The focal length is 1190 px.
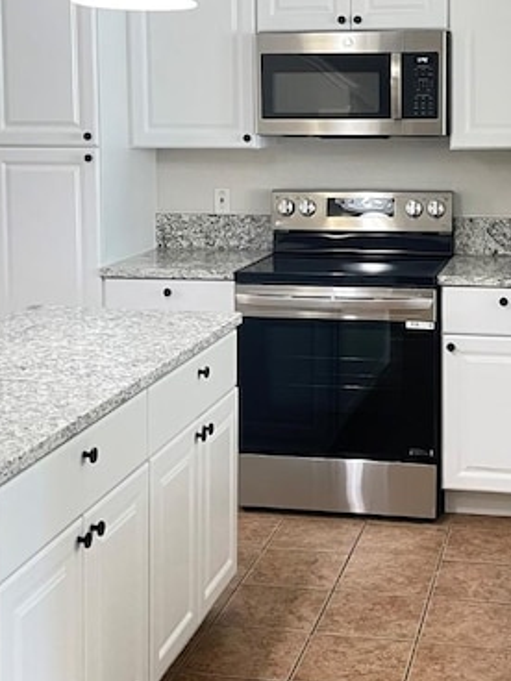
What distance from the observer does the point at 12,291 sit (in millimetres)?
4563

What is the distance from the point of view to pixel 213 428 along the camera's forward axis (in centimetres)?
318

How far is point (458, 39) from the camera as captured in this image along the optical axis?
13.8ft

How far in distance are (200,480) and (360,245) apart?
181 cm

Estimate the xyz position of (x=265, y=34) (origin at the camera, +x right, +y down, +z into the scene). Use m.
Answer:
(0.04, -1.15, 4.39)

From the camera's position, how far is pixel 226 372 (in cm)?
330

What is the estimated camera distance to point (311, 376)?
13.8 ft

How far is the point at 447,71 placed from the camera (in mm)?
4231

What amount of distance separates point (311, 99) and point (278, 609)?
187cm

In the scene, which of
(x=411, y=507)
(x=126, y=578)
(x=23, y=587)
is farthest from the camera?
(x=411, y=507)

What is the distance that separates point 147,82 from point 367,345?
1368 mm

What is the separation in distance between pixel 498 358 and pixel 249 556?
1.07 m

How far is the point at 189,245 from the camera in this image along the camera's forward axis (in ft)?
16.3

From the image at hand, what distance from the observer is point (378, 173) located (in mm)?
4676

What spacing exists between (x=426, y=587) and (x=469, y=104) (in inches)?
67.4

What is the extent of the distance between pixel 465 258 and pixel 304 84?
906 mm

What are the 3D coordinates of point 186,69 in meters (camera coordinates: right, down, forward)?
(-0.27, -1.04, 4.53)

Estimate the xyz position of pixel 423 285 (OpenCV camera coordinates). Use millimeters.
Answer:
(574, -188, 4069)

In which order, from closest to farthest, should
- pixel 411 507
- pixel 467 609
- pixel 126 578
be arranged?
pixel 126 578, pixel 467 609, pixel 411 507

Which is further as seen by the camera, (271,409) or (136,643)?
(271,409)

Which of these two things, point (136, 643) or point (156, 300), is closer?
point (136, 643)

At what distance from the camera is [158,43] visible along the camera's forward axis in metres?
4.53

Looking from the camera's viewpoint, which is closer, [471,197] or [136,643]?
[136,643]
